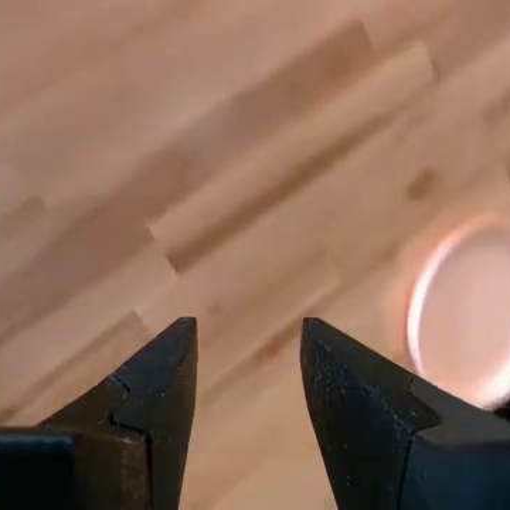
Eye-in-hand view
### How far are the fingers' ends from the pale pink plate seen at (483, 303)?
Around 43.0 centimeters.

